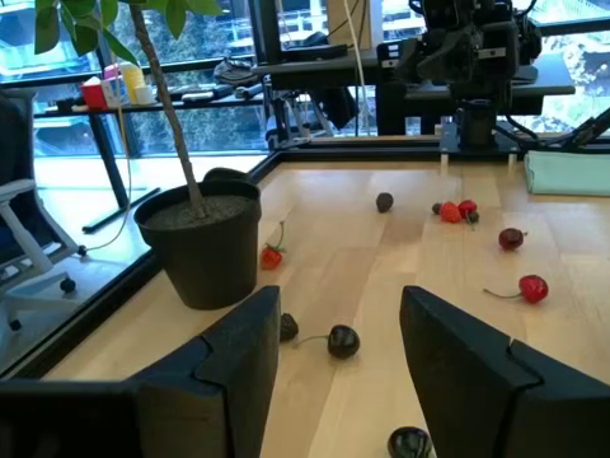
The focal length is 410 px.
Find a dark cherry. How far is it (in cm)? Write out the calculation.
Location: (343, 337)
Edge pixels: (343, 326), (343, 358)
Apparent span = 358 - 326 = 32 px
Real span ~ 2.4 cm
Depth = focal length * real span / apparent span = 410 * 2.4 / 32 = 30.8 cm
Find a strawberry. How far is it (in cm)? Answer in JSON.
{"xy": [450, 214], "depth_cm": 50.3}
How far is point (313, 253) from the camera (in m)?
0.474
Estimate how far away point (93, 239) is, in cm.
232.1
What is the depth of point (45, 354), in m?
0.343
